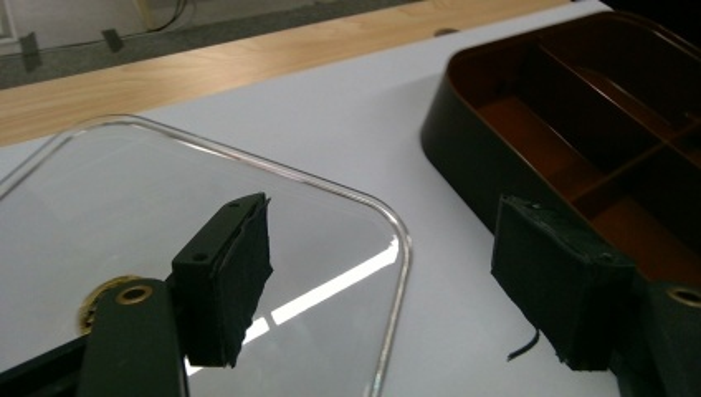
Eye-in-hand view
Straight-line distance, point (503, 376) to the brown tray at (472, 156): five inches.
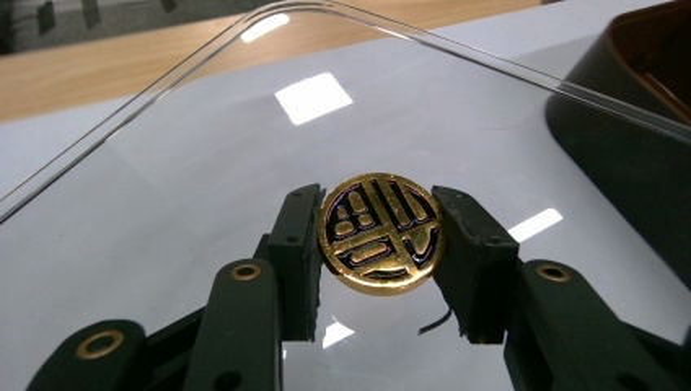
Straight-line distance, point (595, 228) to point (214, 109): ten inches.
